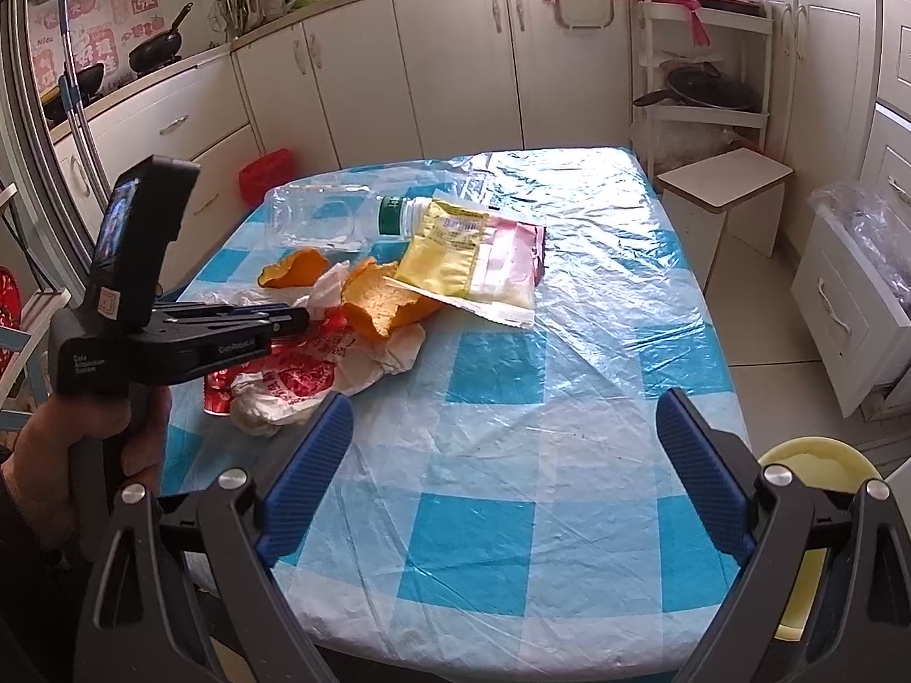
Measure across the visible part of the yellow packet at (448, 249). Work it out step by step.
Physical size ~ 5.0 cm
Edges: (412, 239), (476, 258)
Size in the image = sqrt((476 - 412)**2 + (258 - 239)**2) = 67 px
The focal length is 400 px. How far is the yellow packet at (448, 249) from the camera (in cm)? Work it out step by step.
Depth = focal length * physical size / size in the image = 400 * 5.0 / 67 = 29.9 cm
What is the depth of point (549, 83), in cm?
113.9
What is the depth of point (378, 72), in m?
1.181
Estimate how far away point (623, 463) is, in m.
0.172
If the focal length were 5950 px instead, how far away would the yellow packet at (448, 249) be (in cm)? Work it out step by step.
Depth = focal length * physical size / size in the image = 5950 * 5.0 / 67 = 444.0 cm
